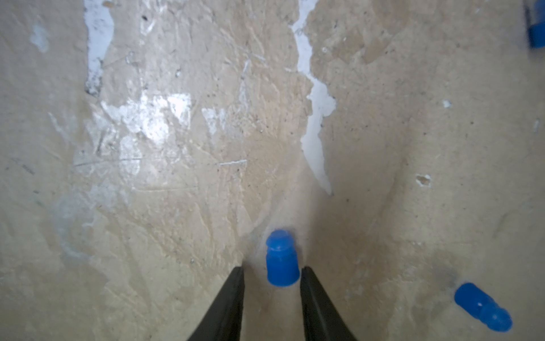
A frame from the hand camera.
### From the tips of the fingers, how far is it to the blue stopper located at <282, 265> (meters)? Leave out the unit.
0.011

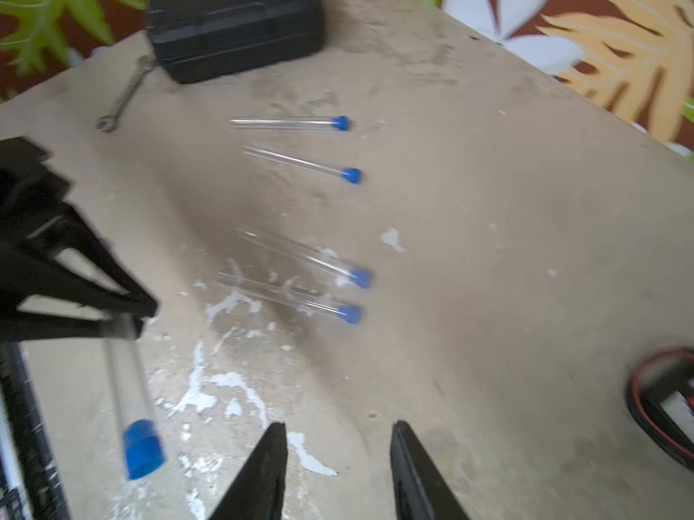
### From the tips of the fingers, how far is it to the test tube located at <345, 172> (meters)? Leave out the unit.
0.307

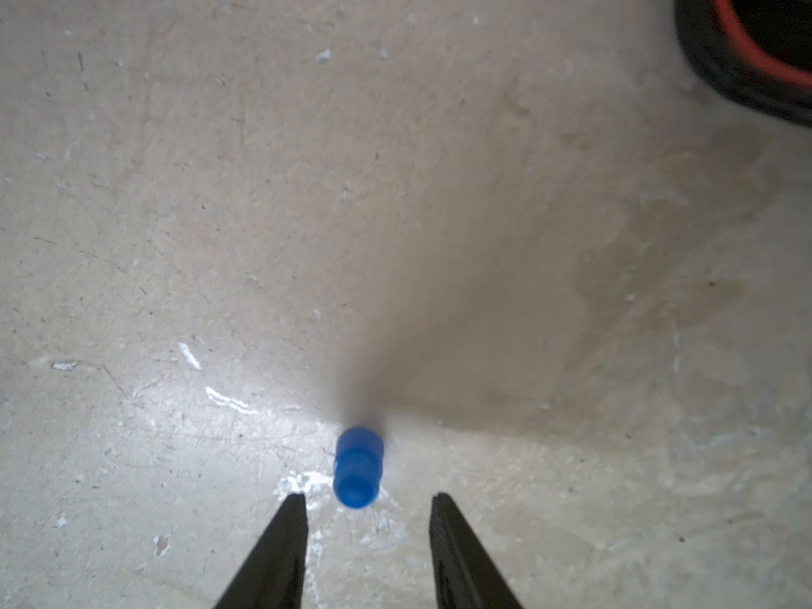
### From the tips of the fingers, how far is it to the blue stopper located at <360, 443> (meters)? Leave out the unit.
0.021

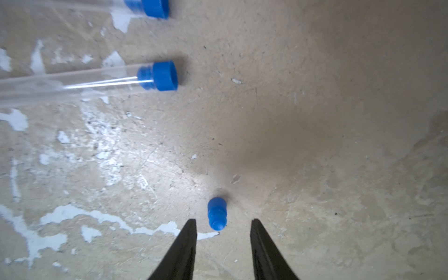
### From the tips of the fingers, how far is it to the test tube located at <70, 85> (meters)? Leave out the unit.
0.127

